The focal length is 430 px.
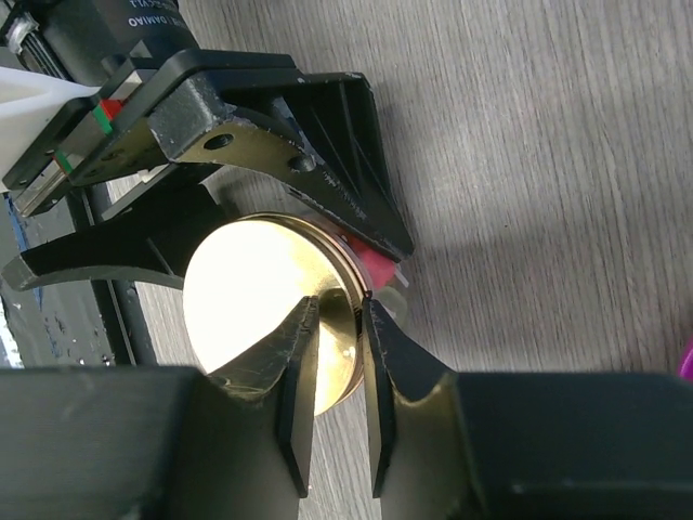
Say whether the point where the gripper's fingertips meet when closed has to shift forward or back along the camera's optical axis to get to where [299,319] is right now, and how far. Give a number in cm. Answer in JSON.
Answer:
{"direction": "back", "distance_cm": 2.9}

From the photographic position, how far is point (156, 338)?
28.8cm

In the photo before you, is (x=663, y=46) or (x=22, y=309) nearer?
(x=663, y=46)

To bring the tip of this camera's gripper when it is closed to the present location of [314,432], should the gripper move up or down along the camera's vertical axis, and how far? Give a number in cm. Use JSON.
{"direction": "down", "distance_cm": 8.5}

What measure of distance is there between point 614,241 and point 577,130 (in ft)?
0.157

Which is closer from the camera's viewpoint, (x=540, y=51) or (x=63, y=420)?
(x=63, y=420)

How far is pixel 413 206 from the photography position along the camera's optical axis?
202 mm

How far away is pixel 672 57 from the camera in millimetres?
155

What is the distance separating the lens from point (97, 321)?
308 mm

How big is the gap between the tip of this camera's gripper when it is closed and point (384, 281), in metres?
0.041

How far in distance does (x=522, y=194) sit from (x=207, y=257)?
5.31 inches

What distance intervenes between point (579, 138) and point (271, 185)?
0.486 ft

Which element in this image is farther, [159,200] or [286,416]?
[159,200]

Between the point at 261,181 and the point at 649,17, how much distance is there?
0.596 ft

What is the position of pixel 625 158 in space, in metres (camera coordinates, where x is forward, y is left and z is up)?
(0.166, -0.110, 0.040)

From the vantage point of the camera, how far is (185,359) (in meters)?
0.280

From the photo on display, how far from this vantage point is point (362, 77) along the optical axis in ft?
0.571

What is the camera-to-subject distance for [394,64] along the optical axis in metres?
0.193

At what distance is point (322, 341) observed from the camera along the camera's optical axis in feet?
0.509

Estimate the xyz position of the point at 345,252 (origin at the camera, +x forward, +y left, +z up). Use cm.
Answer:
(15.4, 0.1, 0.2)

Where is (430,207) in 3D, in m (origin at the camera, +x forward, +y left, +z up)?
(0.199, -0.039, 0.024)

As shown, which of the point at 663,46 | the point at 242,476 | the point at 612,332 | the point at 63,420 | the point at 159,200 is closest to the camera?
the point at 63,420

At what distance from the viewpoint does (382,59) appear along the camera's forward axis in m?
0.194

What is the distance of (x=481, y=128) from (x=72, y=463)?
0.187m

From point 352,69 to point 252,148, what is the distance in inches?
4.17

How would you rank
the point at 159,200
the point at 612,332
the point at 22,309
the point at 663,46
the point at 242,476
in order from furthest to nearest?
the point at 22,309 > the point at 159,200 > the point at 612,332 > the point at 663,46 > the point at 242,476

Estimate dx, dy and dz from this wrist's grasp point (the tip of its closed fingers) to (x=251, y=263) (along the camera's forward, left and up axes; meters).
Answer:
(0.010, 0.033, 0.016)
